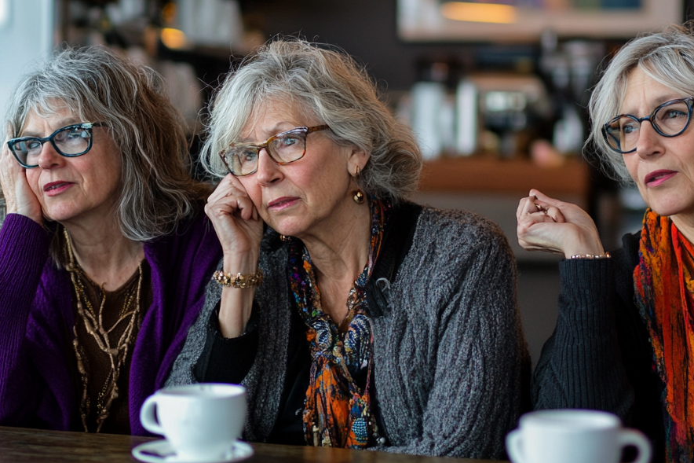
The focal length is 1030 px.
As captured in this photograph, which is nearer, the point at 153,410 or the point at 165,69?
the point at 153,410

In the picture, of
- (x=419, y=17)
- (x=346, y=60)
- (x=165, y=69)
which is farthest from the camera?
(x=419, y=17)

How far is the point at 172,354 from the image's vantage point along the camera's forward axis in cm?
197

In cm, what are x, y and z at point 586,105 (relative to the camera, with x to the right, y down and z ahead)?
(52, -27, 227)

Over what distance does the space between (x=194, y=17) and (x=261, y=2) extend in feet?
4.59

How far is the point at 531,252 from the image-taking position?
4.62 meters

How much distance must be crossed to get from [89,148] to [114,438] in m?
0.66

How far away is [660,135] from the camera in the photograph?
1.85 m

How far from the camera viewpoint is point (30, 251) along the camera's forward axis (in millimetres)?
1970

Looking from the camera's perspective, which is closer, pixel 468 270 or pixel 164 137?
pixel 468 270

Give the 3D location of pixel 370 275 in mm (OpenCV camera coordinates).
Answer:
(44, 81, 1902)

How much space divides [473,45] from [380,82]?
0.56 metres

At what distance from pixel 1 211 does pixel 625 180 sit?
135 cm

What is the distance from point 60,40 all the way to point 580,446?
2.67 metres

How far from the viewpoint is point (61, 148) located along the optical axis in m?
2.02

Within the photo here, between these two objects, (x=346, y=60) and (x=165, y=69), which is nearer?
(x=346, y=60)

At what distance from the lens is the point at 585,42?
18.4 ft

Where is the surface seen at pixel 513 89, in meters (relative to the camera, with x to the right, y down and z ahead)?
(0.87, -0.74, 5.41)

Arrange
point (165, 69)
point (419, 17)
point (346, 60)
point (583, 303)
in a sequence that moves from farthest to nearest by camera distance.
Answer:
point (419, 17), point (165, 69), point (346, 60), point (583, 303)

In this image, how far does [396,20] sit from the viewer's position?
577 centimetres

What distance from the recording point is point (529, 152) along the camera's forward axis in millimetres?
5297

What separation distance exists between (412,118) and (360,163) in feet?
11.5

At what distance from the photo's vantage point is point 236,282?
6.18 ft
